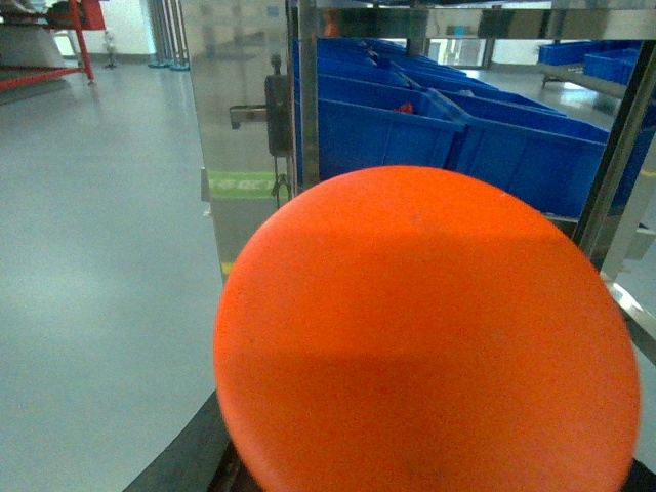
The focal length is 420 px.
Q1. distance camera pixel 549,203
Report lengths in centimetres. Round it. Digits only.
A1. 93

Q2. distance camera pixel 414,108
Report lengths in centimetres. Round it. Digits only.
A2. 109

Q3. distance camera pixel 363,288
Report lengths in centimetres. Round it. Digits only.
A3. 7

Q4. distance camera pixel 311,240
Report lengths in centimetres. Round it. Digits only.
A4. 8

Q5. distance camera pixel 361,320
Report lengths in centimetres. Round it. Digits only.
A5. 7

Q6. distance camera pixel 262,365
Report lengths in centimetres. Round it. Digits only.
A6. 7

